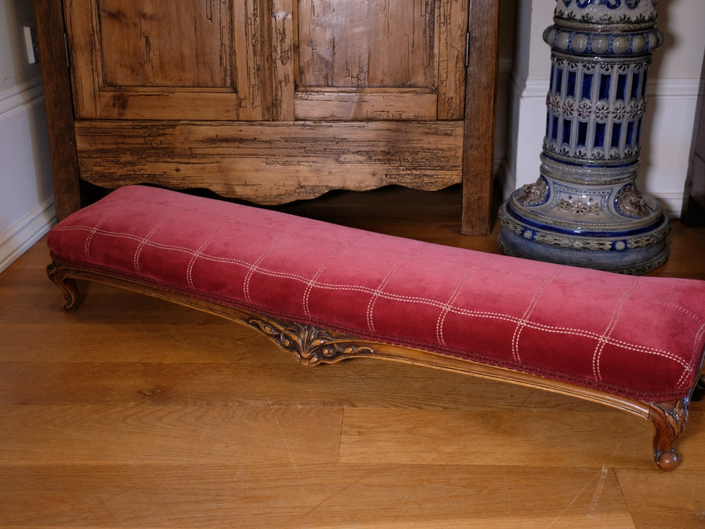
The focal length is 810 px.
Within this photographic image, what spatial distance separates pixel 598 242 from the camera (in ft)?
7.33

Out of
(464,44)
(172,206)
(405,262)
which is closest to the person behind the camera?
(405,262)

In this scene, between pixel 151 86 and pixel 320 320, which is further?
pixel 151 86

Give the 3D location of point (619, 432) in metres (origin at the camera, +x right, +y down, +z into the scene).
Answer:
(0.52, 0.33, 1.58)

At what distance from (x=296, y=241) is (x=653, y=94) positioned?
1471 millimetres

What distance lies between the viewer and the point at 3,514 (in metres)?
1.37

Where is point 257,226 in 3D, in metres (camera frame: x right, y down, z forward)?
(-0.22, -0.09, 1.86)

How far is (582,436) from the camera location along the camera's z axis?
157 cm

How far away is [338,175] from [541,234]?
653mm

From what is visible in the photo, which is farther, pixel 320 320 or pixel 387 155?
pixel 387 155

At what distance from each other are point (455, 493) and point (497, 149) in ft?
6.33

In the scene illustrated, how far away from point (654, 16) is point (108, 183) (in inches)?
66.3

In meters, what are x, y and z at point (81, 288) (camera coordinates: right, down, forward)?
(-0.75, 0.07, 2.25)

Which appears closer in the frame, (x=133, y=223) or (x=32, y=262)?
(x=133, y=223)

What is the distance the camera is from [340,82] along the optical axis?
2.43 m

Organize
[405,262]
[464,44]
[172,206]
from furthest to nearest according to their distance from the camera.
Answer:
[464,44]
[172,206]
[405,262]

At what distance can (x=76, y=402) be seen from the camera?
1.69 m

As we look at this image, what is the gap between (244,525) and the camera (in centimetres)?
134

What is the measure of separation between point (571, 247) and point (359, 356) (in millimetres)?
876

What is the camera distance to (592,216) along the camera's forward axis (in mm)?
2258

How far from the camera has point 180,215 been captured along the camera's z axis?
6.35 ft

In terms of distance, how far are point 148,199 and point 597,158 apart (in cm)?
122

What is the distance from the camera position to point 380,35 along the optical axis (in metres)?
2.37
